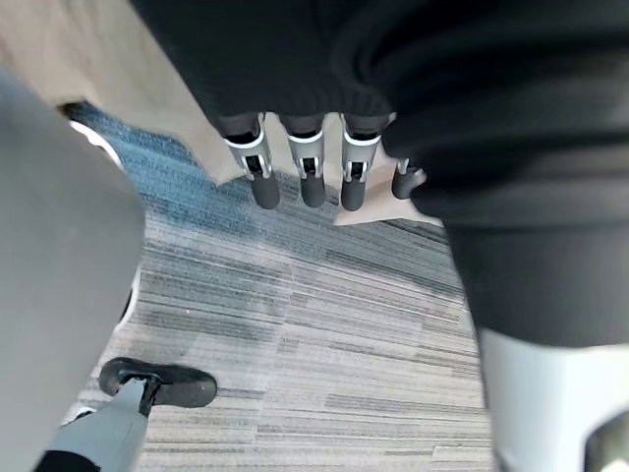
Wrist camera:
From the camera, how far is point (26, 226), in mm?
108 millimeters
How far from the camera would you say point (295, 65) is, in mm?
67 millimeters
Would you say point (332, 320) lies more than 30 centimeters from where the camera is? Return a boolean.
true
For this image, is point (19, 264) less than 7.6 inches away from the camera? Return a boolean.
true
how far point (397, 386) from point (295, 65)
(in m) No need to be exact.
0.76 meters
